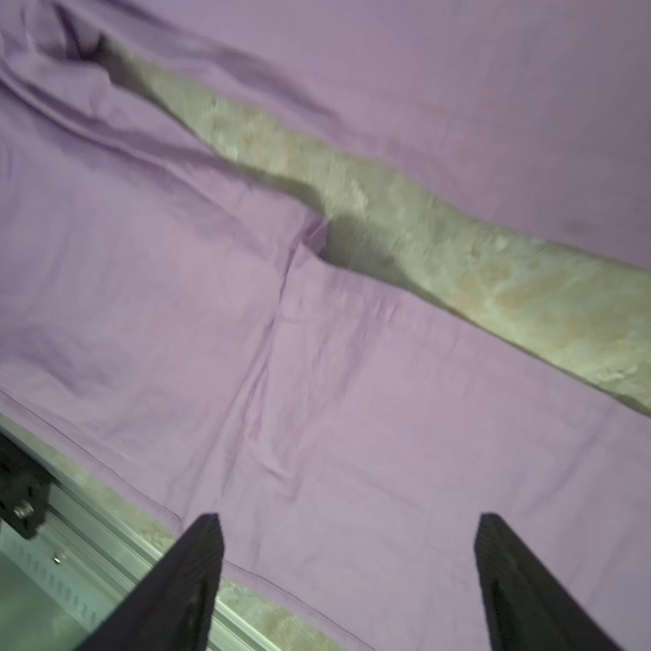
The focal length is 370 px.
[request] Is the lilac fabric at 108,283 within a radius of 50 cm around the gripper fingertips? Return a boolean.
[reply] true
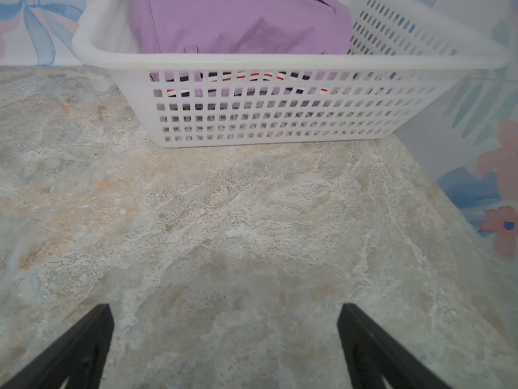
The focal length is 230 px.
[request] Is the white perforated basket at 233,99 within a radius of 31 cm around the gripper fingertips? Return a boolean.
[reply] true
